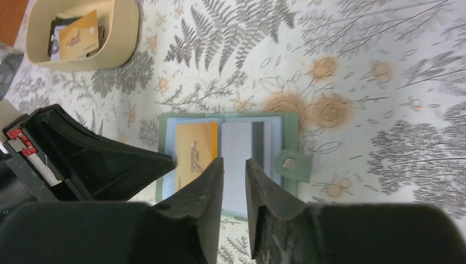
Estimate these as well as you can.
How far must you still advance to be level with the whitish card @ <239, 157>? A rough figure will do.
0.05 meters
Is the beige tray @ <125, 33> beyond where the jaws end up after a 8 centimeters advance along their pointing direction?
yes
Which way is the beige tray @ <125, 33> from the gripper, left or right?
left
